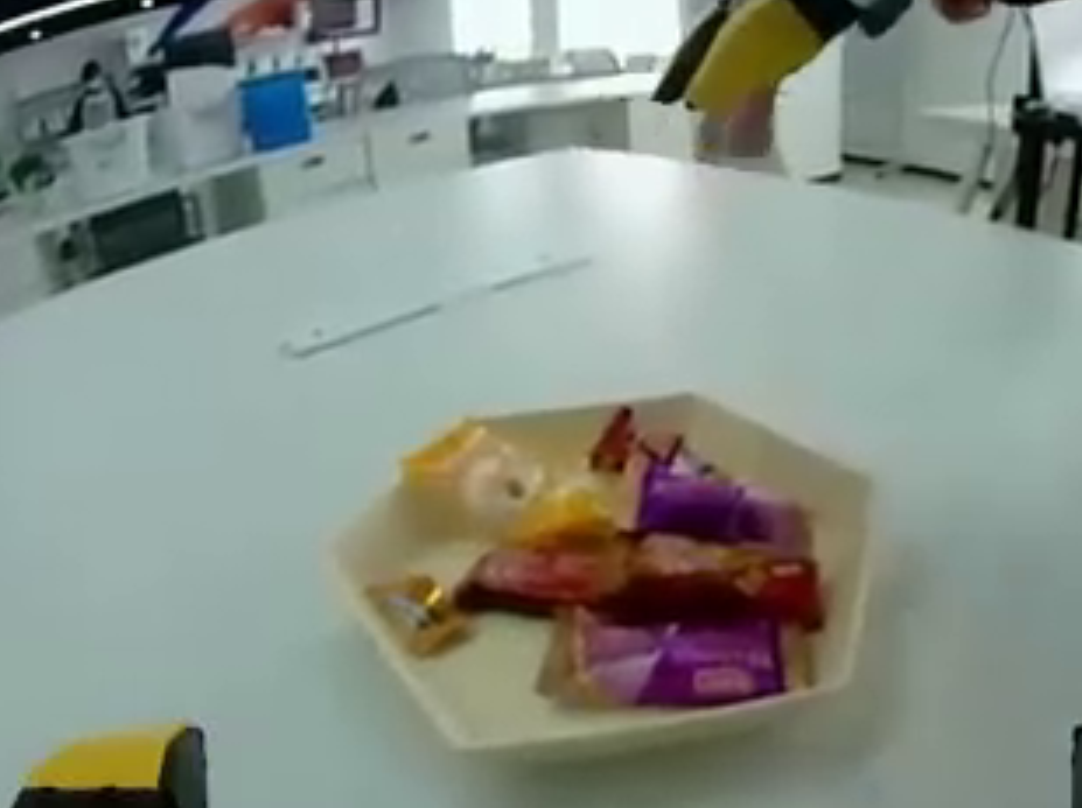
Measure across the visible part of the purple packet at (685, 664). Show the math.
Actual span ≈ 7.7 cm
Endpoints: (555, 657), (786, 670)
Span in the image = √((786 - 555)² + (670 - 657)²) = 231 px
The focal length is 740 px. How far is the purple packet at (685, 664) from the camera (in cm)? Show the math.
Depth = focal length · actual span / span in the image = 740 · 7.7 / 231 = 24.7 cm
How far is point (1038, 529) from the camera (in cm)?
30.7
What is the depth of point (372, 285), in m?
0.672
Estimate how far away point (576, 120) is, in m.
3.300
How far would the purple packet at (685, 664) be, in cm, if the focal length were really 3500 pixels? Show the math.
Depth = focal length · actual span / span in the image = 3500 · 7.7 / 231 = 116.7 cm
